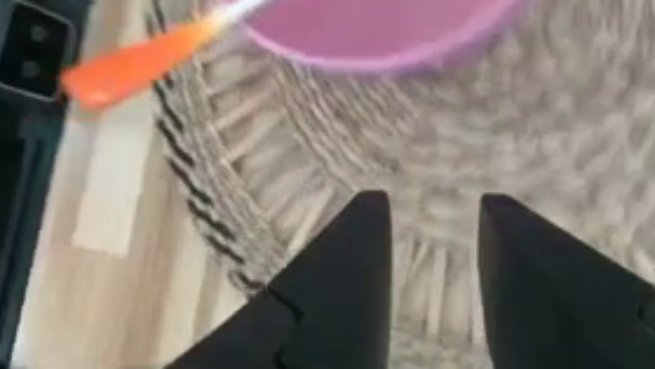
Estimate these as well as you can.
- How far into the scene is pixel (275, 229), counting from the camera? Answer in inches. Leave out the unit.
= 13.3
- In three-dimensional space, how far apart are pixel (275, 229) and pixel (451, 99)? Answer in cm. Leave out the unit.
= 9.4
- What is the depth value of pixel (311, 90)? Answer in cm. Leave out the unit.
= 33.8
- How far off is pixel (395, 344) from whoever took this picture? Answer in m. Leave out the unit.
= 0.311
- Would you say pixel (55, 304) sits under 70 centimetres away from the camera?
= yes
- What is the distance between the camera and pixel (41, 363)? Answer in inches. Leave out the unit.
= 14.8
